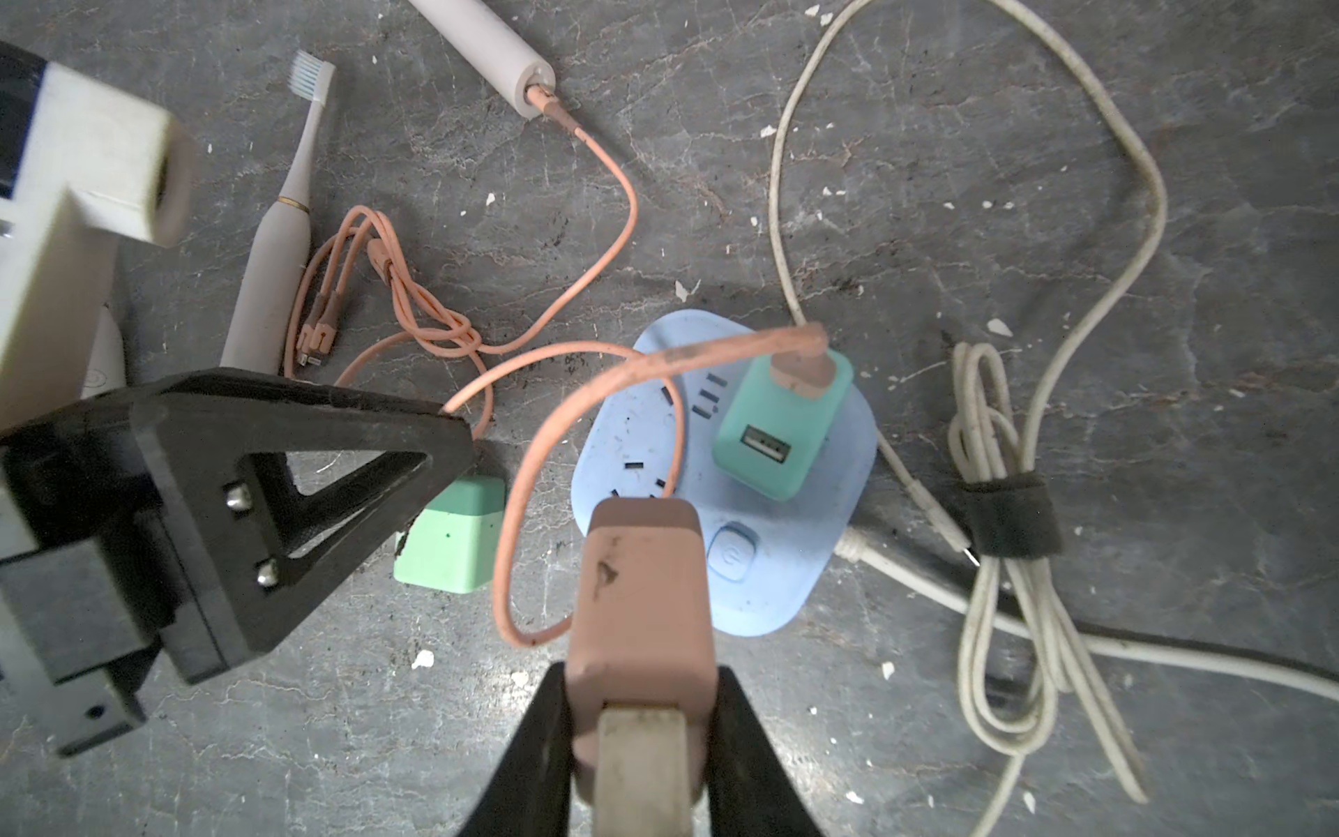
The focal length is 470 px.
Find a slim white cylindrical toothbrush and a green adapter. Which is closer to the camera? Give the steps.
Slim white cylindrical toothbrush: pixel (281, 248), depth ≈ 24.2 cm
Green adapter: pixel (778, 416), depth ≈ 12.3 cm
Comparison: 12.3 < 24.2
Answer: green adapter
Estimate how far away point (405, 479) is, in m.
0.161
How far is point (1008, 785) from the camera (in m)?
0.166
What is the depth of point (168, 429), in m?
0.108
